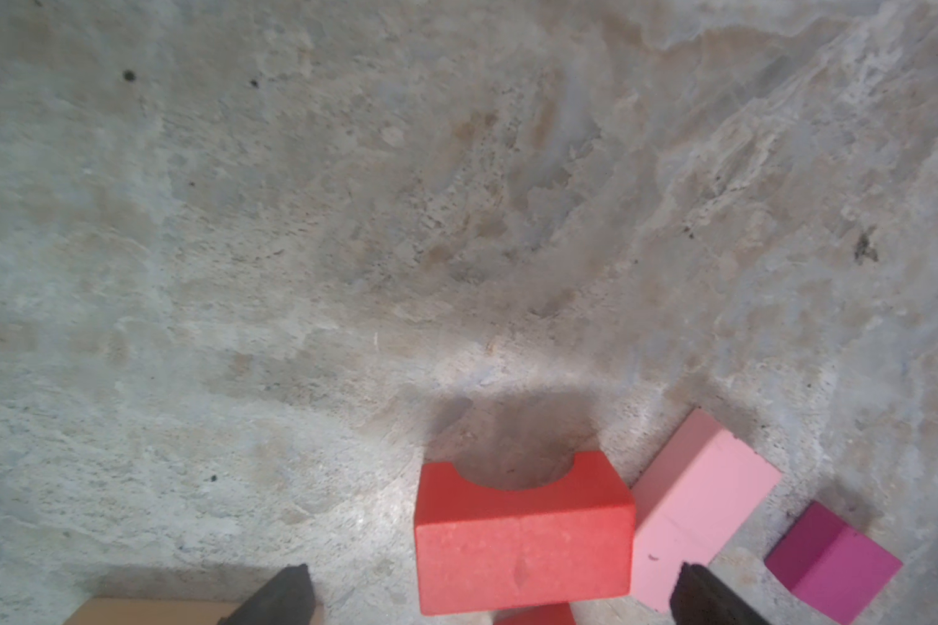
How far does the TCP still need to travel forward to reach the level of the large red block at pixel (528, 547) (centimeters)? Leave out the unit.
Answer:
2.0
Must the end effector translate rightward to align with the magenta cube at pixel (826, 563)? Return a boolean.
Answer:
True
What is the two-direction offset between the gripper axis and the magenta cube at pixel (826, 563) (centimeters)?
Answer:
right 11.4 / down 3.8
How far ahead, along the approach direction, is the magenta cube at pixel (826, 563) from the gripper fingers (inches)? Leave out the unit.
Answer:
1.3
